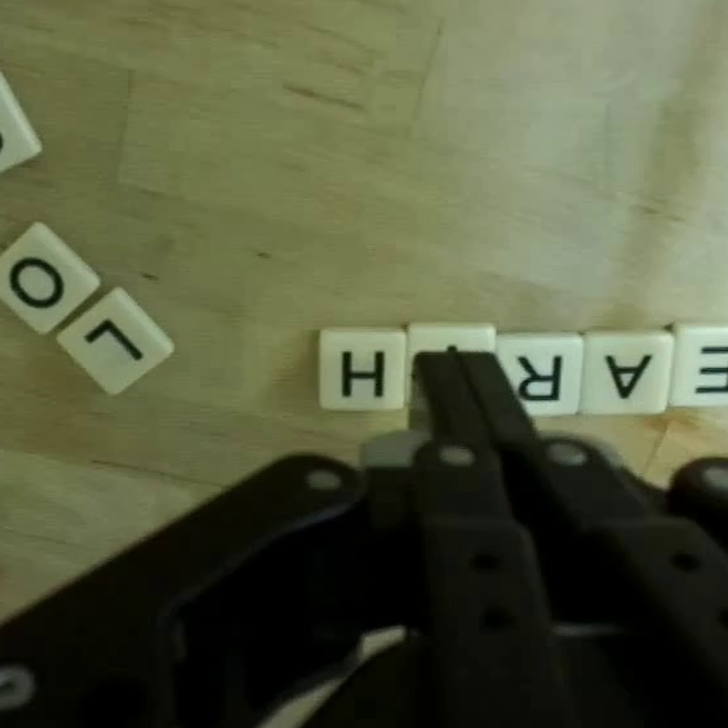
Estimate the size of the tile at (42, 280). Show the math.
Actual span ≈ 1.9 cm
Endpoints: (9, 247), (73, 311)
Span in pixels = √((73 - 9)² + (311 - 247)²) = 91 px
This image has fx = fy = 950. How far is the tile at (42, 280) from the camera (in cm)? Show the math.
Distance = focal length · actual span / span in pixels = 950 · 1.9 / 91 = 19.8 cm
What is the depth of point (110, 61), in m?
0.186
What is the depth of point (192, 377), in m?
0.213
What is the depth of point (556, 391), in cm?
20.5
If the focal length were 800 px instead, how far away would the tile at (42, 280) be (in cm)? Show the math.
Distance = focal length · actual span / span in pixels = 800 · 1.9 / 91 = 16.7 cm
